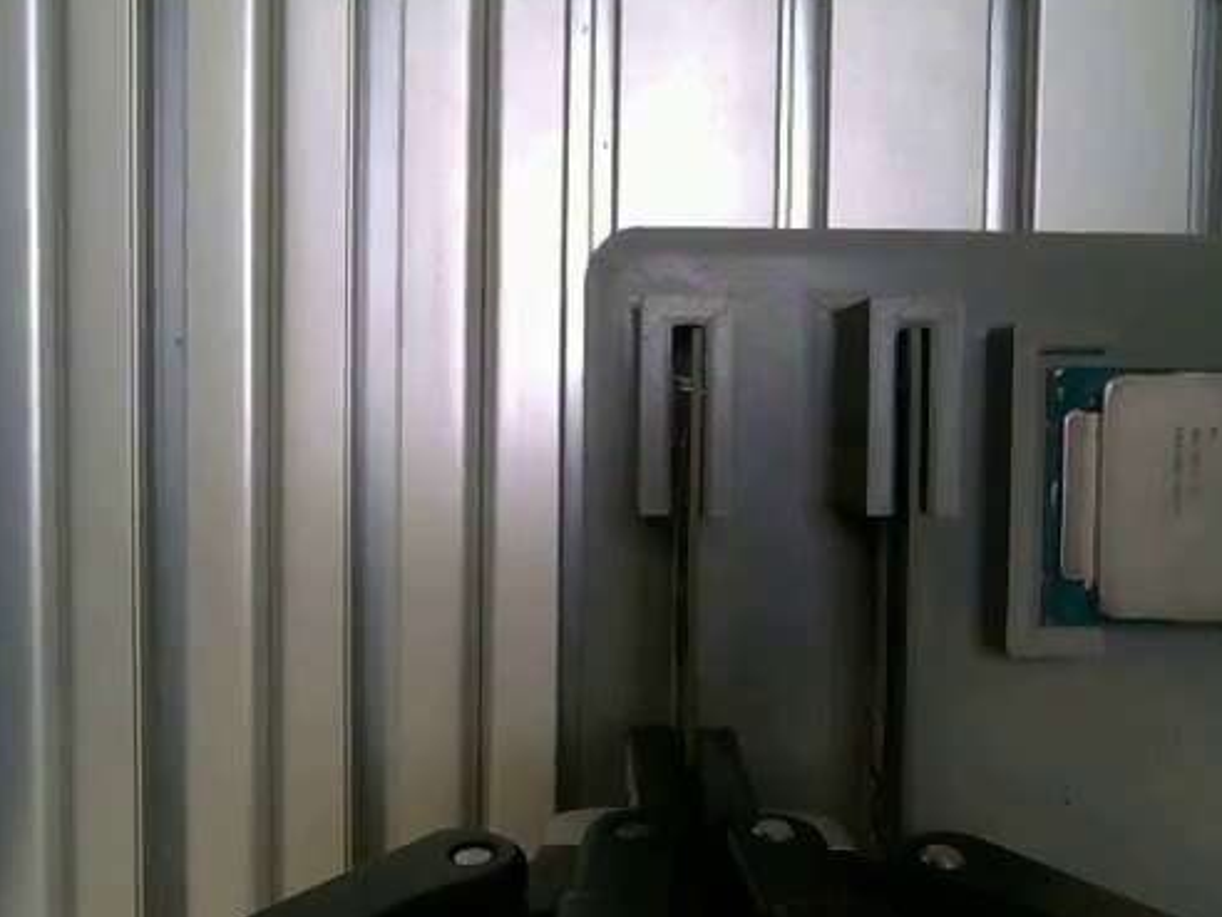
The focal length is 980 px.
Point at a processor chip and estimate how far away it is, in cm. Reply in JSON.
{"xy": [1190, 483], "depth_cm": 16.5}
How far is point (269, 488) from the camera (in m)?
0.18
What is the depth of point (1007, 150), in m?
0.18
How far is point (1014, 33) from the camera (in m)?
0.19
